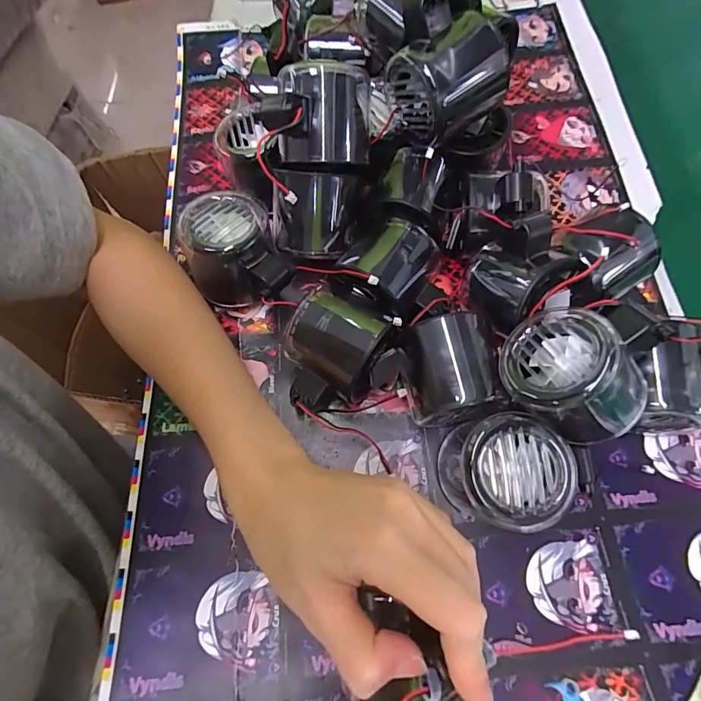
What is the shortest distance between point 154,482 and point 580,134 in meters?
0.416

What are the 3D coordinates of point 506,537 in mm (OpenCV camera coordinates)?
(91, 109, 244)

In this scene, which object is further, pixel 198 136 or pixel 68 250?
pixel 198 136

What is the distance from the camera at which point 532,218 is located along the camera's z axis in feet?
0.775

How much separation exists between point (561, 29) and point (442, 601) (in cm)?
48.8

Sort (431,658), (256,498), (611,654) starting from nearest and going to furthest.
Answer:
(431,658)
(256,498)
(611,654)

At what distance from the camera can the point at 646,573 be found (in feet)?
0.770

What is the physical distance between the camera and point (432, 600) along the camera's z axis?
14.7cm

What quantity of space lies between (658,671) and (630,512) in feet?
0.250

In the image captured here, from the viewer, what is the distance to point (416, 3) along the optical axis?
23.4cm

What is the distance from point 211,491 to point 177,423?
0.050 m

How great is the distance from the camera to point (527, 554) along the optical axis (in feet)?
0.792

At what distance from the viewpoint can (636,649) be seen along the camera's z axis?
0.220m

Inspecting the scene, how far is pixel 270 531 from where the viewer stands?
18.5 centimetres

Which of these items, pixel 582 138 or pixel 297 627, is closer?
pixel 297 627

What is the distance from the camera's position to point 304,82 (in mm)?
248

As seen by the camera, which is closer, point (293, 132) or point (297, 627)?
point (297, 627)

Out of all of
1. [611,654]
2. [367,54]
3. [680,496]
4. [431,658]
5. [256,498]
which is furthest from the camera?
[367,54]

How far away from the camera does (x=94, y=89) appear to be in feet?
5.392

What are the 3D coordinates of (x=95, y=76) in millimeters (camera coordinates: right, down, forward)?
(-1007, -1085, 1664)

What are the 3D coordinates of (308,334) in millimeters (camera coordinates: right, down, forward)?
(-25, -10, 252)

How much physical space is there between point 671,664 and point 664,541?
0.059m

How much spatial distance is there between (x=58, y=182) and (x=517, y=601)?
351mm
